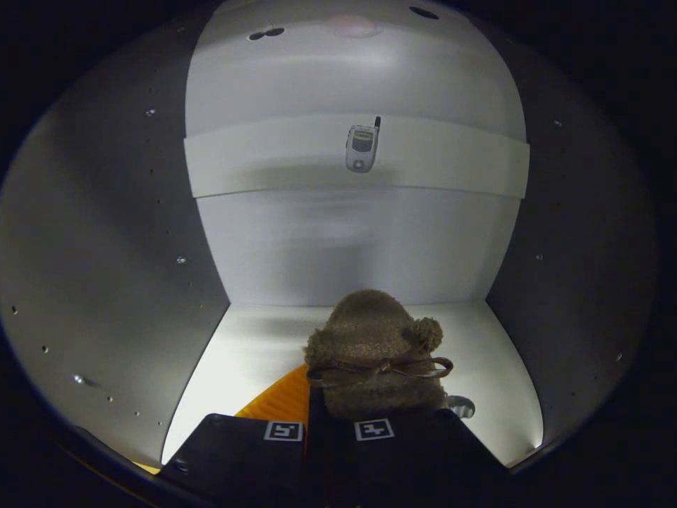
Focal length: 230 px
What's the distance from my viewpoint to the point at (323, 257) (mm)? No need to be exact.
235 millimetres.

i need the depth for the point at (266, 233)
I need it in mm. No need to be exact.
221 millimetres.

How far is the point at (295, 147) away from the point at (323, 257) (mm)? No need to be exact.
126 millimetres.

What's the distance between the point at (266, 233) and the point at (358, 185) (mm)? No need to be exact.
102 millimetres.

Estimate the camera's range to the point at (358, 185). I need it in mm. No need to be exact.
195 millimetres.

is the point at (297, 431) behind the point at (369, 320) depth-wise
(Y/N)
N.

